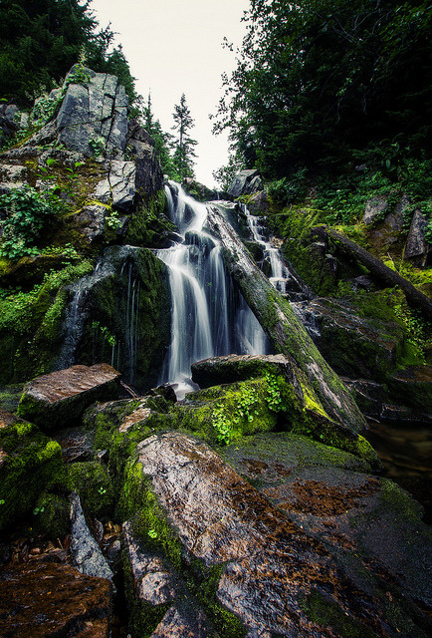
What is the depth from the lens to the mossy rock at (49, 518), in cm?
168.2
